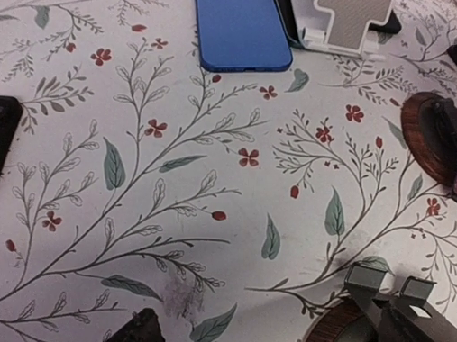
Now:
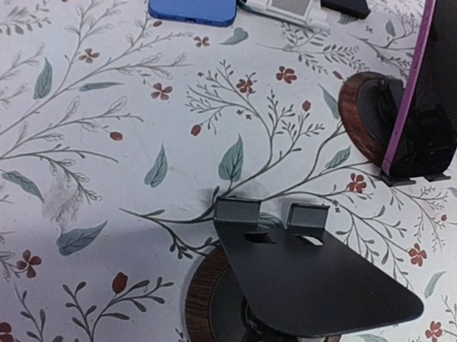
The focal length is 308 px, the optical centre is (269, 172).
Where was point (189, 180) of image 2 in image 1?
[303, 244]
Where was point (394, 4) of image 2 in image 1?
[414, 8]
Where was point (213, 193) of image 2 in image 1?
[326, 250]
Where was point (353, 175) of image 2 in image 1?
[429, 199]
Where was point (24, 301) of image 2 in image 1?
out of view
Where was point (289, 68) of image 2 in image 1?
[355, 106]
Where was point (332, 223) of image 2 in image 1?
[422, 250]
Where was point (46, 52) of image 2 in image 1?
[102, 131]
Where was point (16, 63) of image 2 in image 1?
[70, 149]
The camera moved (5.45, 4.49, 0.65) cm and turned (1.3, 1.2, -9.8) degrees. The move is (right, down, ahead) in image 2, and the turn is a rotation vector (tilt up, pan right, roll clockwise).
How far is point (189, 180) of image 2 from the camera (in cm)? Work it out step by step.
Same point in image 1: (303, 244)
Lens distortion: small
With the camera's turn undone = (303, 244) rotated by (-1.3, -1.2, 9.8) degrees = (283, 255)
Parallax in x = 283 - 189 = 94 px
Pixels from centre = 283 - 269 = 14 px
Depth = (focal length · move right - pixels from centre · move ahead) / parallax = (308 · 5.45 - 14 · 0.65) / 94 = (1678.6 - 9.1) / 94 = 1669.5 / 94 = 17.8 cm
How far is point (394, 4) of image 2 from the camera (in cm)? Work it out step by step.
Same point in image 1: (414, 8)
Lens distortion: too large to triangulate
Estimated depth ≈ 33.1 cm
